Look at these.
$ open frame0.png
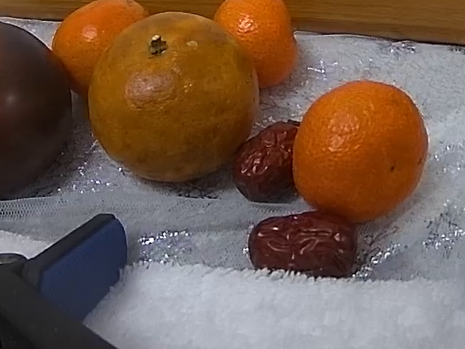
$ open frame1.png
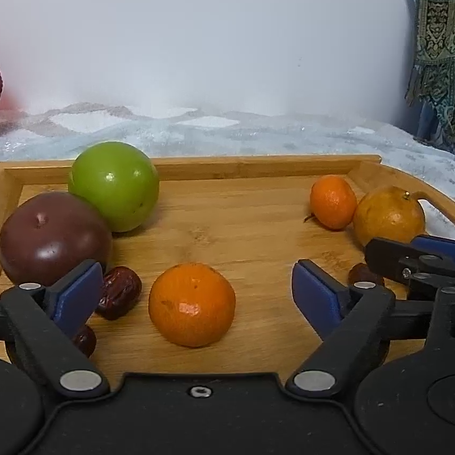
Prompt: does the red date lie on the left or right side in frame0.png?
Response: right

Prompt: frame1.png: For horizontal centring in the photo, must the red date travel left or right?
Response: right

